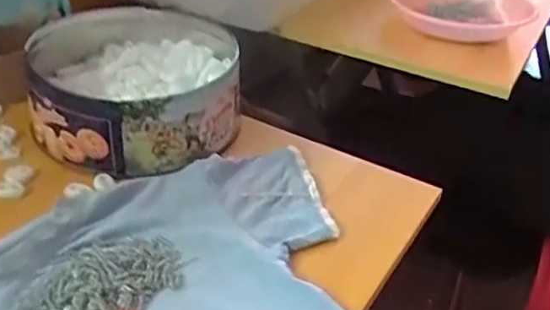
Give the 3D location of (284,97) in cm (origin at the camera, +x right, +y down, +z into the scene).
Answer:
(1.7, -10.1, 108.8)

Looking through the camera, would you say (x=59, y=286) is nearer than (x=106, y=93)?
Yes

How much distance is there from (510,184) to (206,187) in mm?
595

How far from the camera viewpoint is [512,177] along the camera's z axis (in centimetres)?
90.7

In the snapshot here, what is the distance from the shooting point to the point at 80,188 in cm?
48.0

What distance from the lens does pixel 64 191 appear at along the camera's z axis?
47.9cm

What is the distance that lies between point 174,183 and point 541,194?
665 mm

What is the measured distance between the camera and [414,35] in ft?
2.750

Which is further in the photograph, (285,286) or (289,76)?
(289,76)

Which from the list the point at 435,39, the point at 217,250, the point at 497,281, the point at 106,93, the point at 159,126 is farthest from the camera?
the point at 497,281

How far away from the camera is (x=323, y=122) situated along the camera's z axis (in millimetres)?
1049

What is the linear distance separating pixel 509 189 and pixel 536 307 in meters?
0.173

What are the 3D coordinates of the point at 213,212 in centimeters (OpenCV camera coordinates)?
(-4.6, 4.3, 47.0)

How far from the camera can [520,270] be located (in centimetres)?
110.7

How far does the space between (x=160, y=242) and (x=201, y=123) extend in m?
0.114

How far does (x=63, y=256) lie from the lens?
16.23 inches

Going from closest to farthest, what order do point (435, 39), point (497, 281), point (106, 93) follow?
point (106, 93)
point (435, 39)
point (497, 281)

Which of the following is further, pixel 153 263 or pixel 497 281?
pixel 497 281

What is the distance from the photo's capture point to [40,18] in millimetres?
671

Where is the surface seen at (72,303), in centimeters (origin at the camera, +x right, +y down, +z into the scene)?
(-12.4, 9.1, 38.2)

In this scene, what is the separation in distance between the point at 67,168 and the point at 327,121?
23.11 inches

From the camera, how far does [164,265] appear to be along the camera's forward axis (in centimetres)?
41.9

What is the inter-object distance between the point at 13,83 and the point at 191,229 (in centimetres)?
27.2
